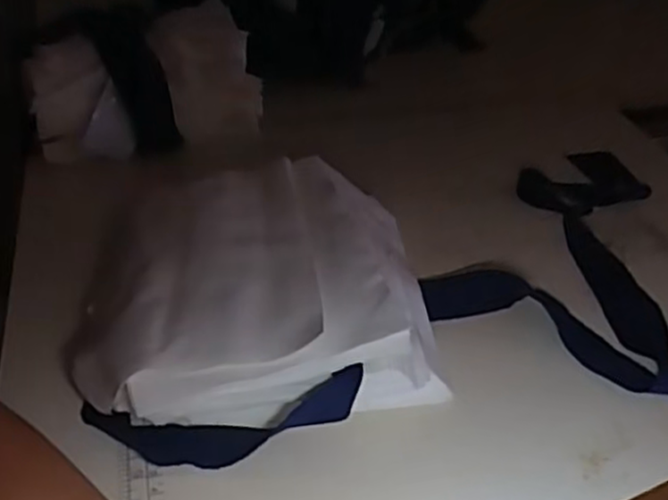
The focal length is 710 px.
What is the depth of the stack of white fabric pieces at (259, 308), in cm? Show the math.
Edge pixels: (75, 341), (435, 341)
Actual span ≈ 22.3 cm
Span in the image = 435 - 75 = 360 px
Depth = focal length · actual span / span in the image = 710 · 22.3 / 360 = 44.0 cm
